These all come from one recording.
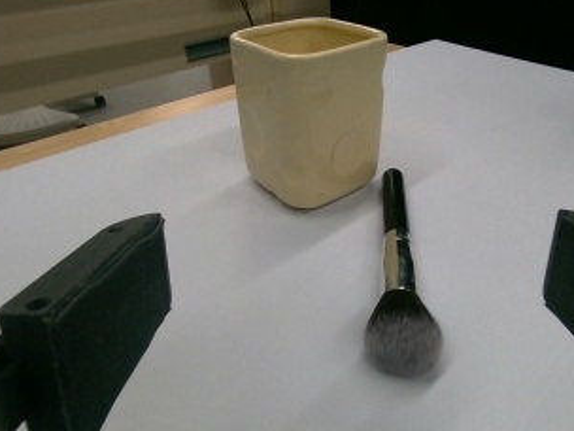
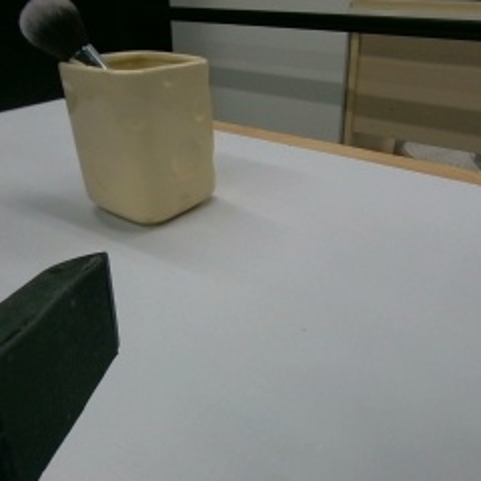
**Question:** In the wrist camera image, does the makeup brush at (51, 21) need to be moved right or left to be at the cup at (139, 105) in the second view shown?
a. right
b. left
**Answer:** a. right

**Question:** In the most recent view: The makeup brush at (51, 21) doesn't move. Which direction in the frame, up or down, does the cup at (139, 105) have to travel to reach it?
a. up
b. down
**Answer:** a. up

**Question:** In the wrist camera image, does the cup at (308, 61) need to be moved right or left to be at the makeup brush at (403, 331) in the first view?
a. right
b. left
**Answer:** a. right

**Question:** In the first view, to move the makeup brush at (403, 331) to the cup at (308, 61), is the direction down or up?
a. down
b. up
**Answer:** b. up

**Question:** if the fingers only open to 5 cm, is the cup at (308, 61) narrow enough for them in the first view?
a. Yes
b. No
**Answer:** b. No

